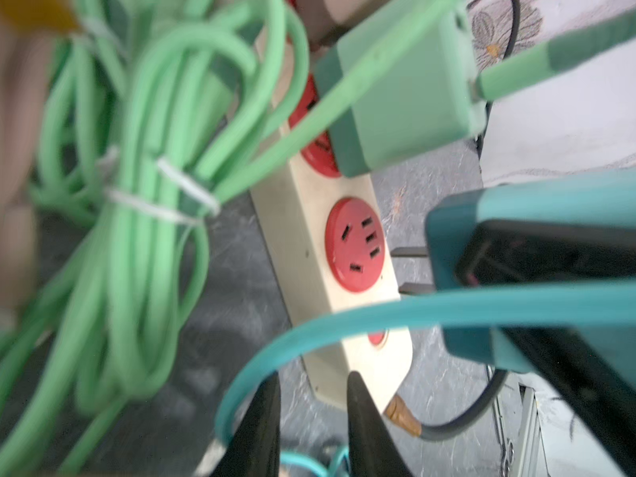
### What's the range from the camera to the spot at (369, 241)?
107 millimeters

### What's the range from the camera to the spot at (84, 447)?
66 millimeters

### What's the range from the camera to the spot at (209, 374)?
91 millimeters

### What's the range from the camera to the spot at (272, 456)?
79 millimeters

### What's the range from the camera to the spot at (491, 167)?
405 millimeters

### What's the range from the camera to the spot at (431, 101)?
71 millimeters

